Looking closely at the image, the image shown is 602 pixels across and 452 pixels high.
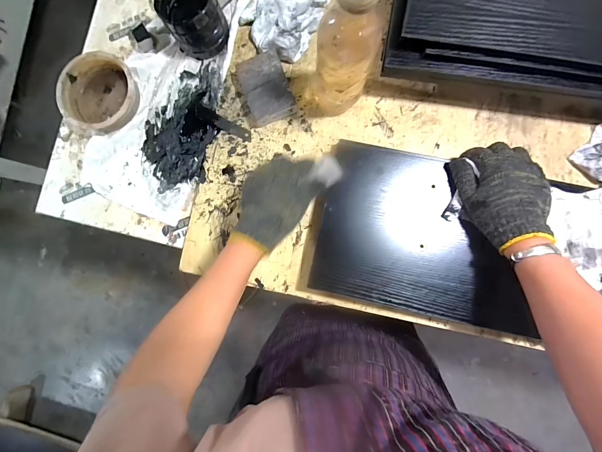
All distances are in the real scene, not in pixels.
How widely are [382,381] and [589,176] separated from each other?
0.421 m

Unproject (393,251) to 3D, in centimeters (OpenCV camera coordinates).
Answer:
(13.1, 3.6, 40.5)

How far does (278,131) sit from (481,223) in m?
0.319

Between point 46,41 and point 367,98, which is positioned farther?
point 46,41

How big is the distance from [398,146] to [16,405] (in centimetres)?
218.8

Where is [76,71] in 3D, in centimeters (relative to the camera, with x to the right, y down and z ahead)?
(-38.0, -26.1, 48.2)

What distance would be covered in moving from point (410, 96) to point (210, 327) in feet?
1.454

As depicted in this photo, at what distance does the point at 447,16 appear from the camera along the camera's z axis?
36.1cm

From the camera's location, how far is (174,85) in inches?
19.06

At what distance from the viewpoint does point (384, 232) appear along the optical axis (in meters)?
0.409

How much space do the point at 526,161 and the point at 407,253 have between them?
0.609 ft

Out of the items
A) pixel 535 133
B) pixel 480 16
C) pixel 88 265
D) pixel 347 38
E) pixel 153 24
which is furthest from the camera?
pixel 88 265

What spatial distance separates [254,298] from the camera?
130.2 centimetres

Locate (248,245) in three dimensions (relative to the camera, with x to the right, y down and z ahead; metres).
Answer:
(-0.061, 0.022, 0.333)

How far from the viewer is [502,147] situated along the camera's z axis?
1.237 ft

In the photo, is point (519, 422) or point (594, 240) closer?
point (594, 240)

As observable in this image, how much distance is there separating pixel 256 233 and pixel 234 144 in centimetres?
20.1

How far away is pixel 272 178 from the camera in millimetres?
339

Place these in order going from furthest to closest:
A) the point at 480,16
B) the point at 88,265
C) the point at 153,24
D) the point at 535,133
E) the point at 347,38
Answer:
1. the point at 88,265
2. the point at 153,24
3. the point at 535,133
4. the point at 480,16
5. the point at 347,38

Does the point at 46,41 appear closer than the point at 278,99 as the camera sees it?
No

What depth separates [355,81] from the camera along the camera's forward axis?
357mm

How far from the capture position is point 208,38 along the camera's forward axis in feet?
1.510

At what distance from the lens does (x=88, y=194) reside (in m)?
0.493
